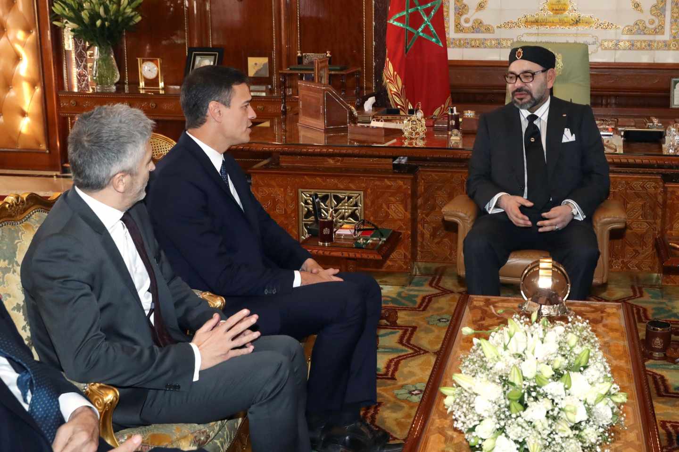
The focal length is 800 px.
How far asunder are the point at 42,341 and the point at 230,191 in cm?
100

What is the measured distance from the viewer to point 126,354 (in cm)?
219

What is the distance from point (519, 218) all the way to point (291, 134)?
5.46 feet

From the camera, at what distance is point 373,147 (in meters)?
4.56

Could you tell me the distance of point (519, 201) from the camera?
3.96 metres

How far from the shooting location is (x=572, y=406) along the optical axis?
1.81m

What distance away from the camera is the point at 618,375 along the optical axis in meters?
2.49

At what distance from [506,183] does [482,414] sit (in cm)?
241

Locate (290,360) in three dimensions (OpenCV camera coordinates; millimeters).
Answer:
(-153, 422, 2514)

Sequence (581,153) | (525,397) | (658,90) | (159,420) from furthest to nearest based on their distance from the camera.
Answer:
(658,90)
(581,153)
(159,420)
(525,397)

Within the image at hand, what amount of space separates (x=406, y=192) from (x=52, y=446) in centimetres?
299

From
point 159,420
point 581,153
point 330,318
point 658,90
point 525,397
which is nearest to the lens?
point 525,397

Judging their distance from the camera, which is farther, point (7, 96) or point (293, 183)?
point (7, 96)

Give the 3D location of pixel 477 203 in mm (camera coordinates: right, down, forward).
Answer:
(703, -117, 4090)

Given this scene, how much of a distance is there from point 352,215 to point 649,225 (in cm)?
170

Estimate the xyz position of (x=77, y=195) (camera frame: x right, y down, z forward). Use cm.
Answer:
(-74, -9, 227)

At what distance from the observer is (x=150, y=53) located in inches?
311

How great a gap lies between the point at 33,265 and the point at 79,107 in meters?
5.74

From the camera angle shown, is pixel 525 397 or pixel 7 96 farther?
pixel 7 96

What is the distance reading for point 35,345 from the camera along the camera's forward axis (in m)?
2.32

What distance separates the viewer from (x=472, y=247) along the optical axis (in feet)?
12.6

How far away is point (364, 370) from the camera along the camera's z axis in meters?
3.01
